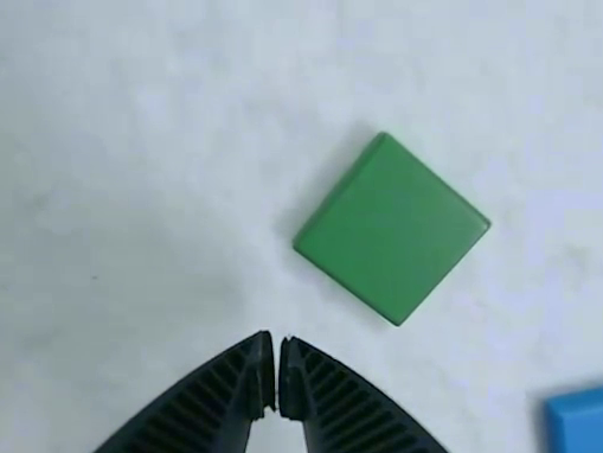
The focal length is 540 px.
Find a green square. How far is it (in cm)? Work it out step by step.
Location: (391, 228)
Edge pixels: (343, 286), (438, 175)
Span in pixels = √((438 - 343)² + (286 - 175)²) = 146 px
Actual span ≈ 3.6 cm
Depth = focal length · actual span / span in pixels = 540 · 3.6 / 146 = 13.3 cm
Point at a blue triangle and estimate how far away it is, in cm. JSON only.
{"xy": [602, 429], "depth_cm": 15.5}
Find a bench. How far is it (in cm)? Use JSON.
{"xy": [97, 142], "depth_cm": 13.9}
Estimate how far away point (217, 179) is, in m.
0.142
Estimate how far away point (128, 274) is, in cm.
14.9
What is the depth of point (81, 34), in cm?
13.2
